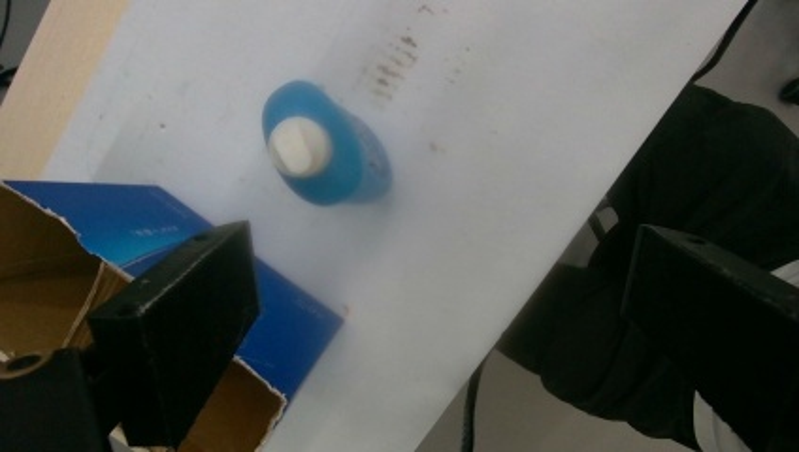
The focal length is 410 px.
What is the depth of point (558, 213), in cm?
39.4
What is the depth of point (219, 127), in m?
0.42
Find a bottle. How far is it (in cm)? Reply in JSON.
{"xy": [325, 149], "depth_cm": 22.3}
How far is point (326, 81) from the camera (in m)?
0.40
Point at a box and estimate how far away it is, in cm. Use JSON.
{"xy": [87, 232], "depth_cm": 28.3}
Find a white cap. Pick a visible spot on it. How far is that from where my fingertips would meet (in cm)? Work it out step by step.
Where the fingertips would meet: at (436, 249), depth ≈ 11.2 cm
White cap: at (298, 145), depth ≈ 21.3 cm
Forward = object depth − fingertip depth = 21.3 − 11.2 = 10.1 cm
Right of the fingertips ≈ -6.3 cm
Down from the fingertips ≈ -4.8 cm
Straight-line distance = √(forward² + right² + down²) = √(10.1² + (-6.3)² + (-4.8)²) = 12.8 cm
